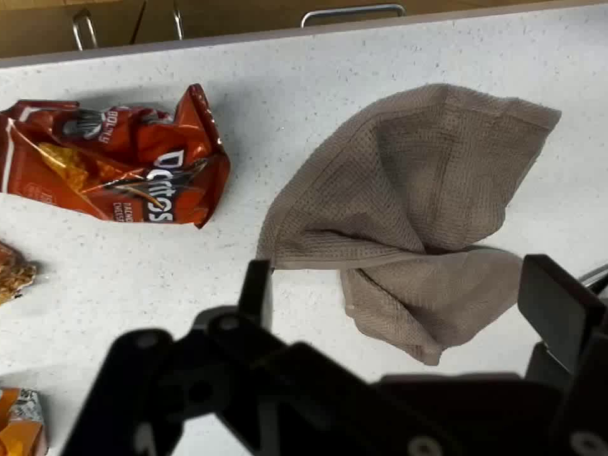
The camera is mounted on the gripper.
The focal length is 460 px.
Input: Can you tell me which is farther away, the point at (x=413, y=52) or the crumpled brown cloth @ (x=438, y=171)? Reply in plain English.
Output: Comparing how far the point at (x=413, y=52) and the crumpled brown cloth @ (x=438, y=171) are from the camera, the farther is the crumpled brown cloth @ (x=438, y=171).
Input: Compute the depth of the point at (x=560, y=82) in camera coordinates. Reply in plain English.
Output: From the viewpoint of this photo, the point at (x=560, y=82) is 390 millimetres away.
Input: Is the point at (x=361, y=107) more distant from the camera than 200 millimetres?
Output: yes
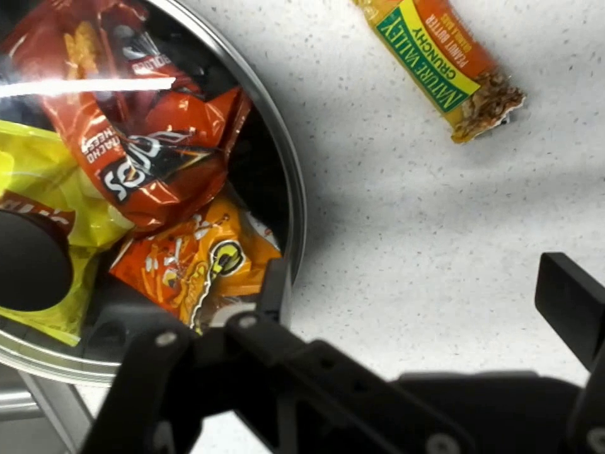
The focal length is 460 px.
Input: Compute the depth of the counter @ (x=399, y=208) in camera coordinates. Reply in plain English.
Output: From the viewpoint of this photo, the counter @ (x=399, y=208) is 328 millimetres away.
Input: Is the orange bag @ (x=172, y=265) more distant from the camera than 700 millimetres?
Output: no
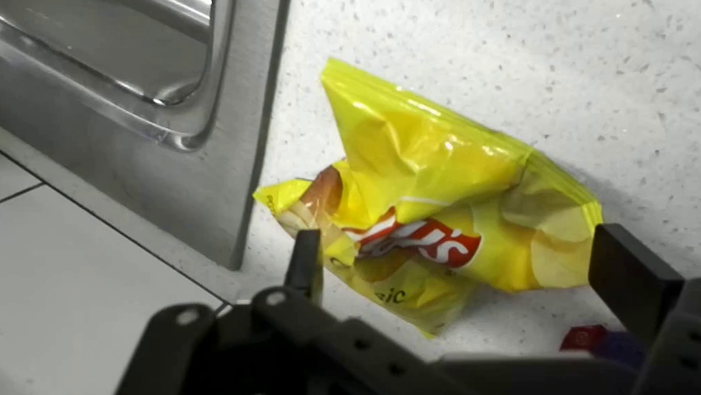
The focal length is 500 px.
Input: Compute the depth of the desk @ (x=639, y=99) in camera coordinates. Reply in plain English.
Output: From the viewpoint of this photo, the desk @ (x=639, y=99) is 191 millimetres away.
Input: Is the sink @ (x=244, y=105) more distant from the camera than 690 millimetres?
Output: no
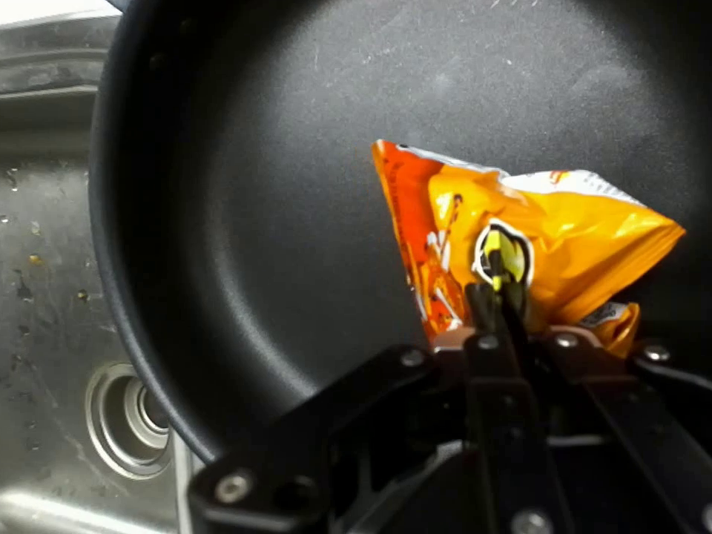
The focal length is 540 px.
Input: Compute the depth of the crinkled orange foil snack bag @ (x=562, y=237) in camera coordinates. Reply in plain English.
Output: From the viewpoint of this photo, the crinkled orange foil snack bag @ (x=562, y=237) is 147 millimetres away.
Input: Is the point at (x=660, y=238) more distant from the camera than 200 millimetres?
Output: no
